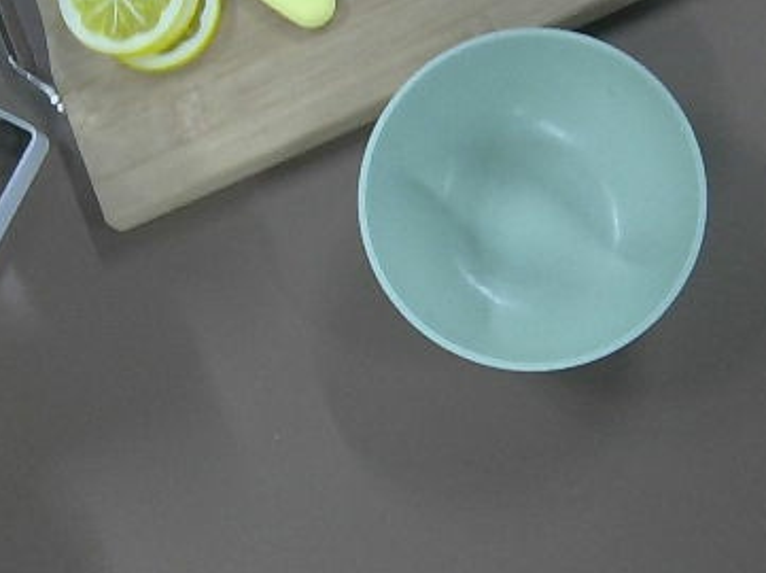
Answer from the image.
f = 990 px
What's the actual width across the top bowl at column 535, row 183? (in centimetres) Tell me briefly.
Answer: About 13.6 cm.
